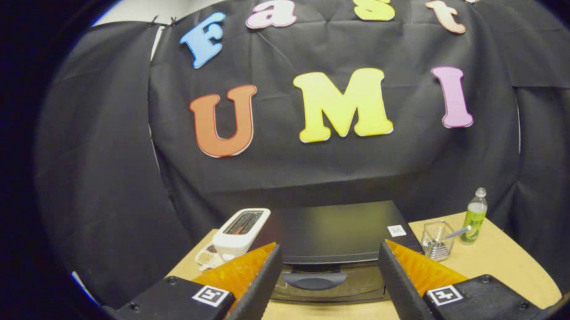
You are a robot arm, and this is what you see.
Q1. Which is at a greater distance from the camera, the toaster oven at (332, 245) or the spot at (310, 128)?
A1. The spot at (310, 128), it's more distant.

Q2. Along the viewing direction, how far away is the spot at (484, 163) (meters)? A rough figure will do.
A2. About 0.53 m from the camera.

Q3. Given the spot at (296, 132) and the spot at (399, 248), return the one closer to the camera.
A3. The spot at (399, 248), I think.

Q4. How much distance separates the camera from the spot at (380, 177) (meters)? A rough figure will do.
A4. Roughly 0.66 m.

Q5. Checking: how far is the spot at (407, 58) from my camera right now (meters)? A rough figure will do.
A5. Maybe 0.58 m.

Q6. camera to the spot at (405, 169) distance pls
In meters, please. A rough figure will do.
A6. I'd say 0.63 m.

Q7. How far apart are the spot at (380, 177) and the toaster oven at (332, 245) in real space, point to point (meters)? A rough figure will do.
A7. It's about 0.44 m.

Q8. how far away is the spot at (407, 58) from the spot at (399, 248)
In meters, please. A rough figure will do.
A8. I'd say 0.82 m.

